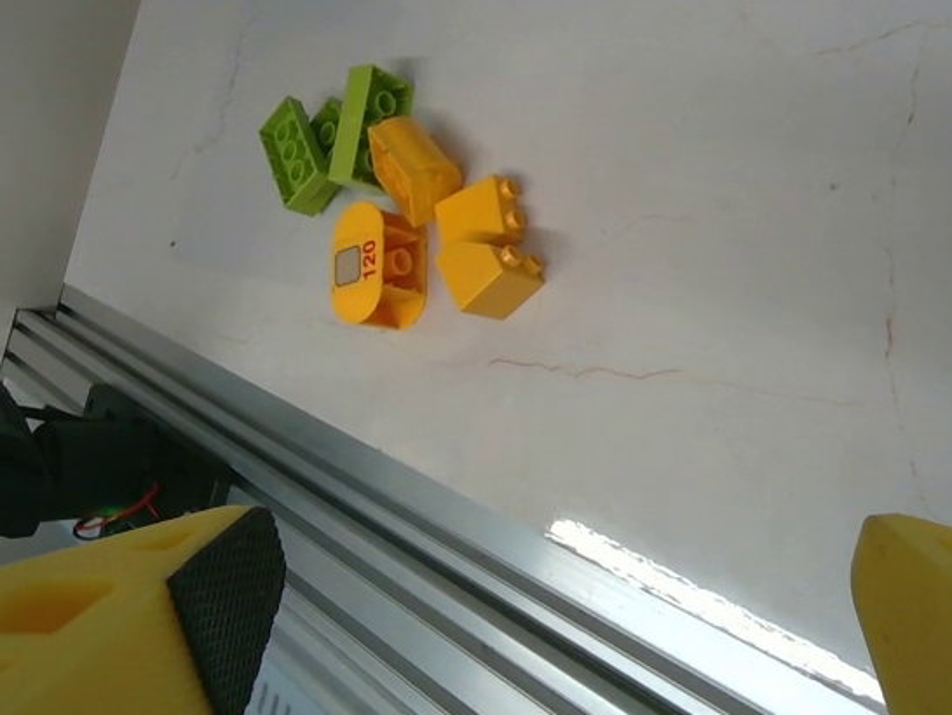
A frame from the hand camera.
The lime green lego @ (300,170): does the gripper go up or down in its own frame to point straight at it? Go down.
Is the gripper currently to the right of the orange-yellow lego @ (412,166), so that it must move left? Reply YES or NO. YES
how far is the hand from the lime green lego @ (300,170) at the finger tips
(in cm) I'd put it at 34.1cm.
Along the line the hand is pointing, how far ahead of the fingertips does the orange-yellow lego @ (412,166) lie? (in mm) 253mm in the pointing direction.
